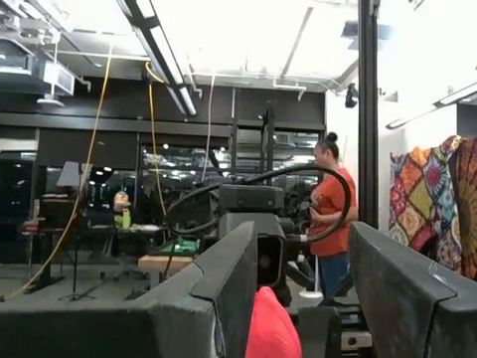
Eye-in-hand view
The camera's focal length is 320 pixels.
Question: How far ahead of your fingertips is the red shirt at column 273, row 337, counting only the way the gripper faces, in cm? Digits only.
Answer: 2.5

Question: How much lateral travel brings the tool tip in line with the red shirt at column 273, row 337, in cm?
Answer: 1.0 left

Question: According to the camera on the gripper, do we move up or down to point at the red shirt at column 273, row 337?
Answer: down

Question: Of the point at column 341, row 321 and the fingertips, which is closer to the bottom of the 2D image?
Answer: the point at column 341, row 321

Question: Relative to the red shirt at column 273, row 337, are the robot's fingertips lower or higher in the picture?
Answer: higher

